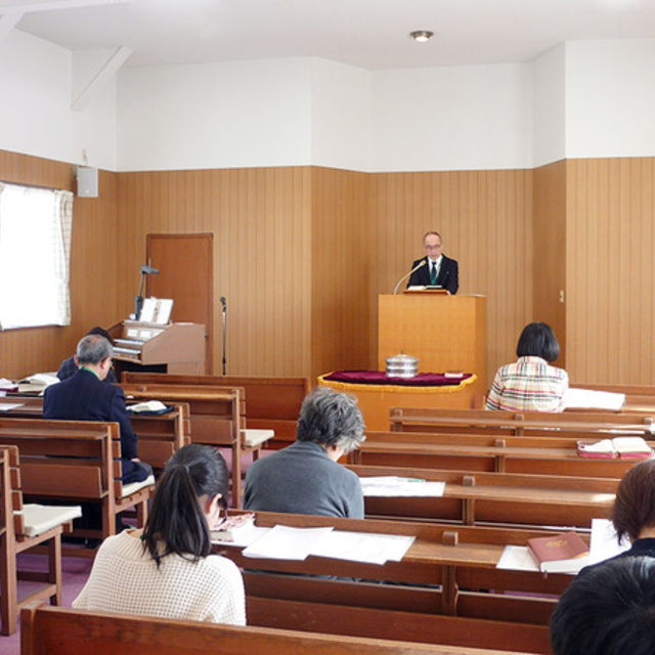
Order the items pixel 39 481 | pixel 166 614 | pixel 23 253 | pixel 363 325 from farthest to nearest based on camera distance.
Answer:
pixel 363 325 > pixel 23 253 > pixel 39 481 > pixel 166 614

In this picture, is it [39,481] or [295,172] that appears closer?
[39,481]

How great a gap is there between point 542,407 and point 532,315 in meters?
5.25

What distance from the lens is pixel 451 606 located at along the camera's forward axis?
216 centimetres

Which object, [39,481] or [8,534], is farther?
[39,481]

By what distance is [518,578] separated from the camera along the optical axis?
214 cm

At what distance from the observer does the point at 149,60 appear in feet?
32.3

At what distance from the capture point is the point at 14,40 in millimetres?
8523

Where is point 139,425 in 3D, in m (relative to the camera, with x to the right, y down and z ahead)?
(-1.05, 0.55, 4.91)

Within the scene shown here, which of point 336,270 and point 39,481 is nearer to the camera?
point 39,481

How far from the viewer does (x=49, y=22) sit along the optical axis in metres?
8.46

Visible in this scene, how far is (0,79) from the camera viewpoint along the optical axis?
8.28 meters

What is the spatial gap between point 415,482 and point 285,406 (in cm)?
398

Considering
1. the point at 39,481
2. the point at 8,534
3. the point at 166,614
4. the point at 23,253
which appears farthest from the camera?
the point at 23,253

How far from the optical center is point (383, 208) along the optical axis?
1038cm

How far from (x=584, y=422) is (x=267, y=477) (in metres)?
2.21

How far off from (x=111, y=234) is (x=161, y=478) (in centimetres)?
858

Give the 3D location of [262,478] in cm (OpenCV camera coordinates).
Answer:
(-21, 49, 286)

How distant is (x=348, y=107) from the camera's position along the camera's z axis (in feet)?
32.6

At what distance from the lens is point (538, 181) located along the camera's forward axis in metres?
9.75

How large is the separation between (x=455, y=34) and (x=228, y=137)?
2729 mm

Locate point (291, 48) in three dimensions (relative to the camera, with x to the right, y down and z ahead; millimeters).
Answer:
(-385, -2958, 9297)

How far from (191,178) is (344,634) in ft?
27.5
